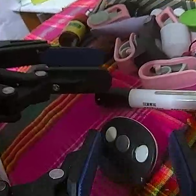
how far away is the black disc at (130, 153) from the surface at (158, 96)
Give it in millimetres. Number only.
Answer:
48
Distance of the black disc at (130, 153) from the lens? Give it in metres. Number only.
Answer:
0.113
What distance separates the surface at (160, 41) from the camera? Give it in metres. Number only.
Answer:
0.170
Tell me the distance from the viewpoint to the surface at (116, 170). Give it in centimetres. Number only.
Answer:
11.5
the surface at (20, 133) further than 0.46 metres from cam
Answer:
nope
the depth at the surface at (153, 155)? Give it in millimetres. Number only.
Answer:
104
